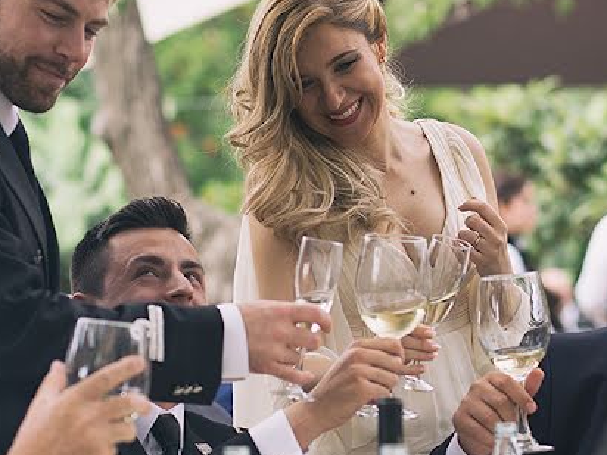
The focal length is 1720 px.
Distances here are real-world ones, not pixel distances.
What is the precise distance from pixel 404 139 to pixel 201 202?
13.9 ft

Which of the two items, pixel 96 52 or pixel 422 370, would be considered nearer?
pixel 422 370

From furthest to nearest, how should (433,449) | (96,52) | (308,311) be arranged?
(96,52), (433,449), (308,311)

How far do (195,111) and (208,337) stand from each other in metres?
16.4

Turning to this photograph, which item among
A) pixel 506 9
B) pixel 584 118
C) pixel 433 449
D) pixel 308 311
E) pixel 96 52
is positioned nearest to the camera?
pixel 308 311

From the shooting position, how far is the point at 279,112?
3.96m

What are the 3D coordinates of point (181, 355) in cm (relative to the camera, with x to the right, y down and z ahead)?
(-21, 23, 305)

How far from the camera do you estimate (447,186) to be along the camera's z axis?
4.27 meters

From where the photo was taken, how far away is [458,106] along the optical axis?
15817 mm

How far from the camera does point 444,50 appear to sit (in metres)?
9.80

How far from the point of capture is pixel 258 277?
13.2 feet

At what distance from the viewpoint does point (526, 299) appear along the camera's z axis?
325cm

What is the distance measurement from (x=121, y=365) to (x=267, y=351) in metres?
0.64

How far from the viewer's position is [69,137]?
16.2m

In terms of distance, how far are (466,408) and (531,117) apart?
957cm

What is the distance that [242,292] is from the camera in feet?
13.4

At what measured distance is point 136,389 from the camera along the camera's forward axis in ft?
8.18

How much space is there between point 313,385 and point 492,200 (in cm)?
122

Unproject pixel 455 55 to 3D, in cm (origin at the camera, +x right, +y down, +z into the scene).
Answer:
(87, -98, 982)

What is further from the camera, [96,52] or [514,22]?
[514,22]

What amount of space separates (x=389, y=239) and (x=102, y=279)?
118cm

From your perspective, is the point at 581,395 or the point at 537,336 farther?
the point at 581,395

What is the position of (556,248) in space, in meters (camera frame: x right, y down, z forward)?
(1.80, 0.15, 12.24)
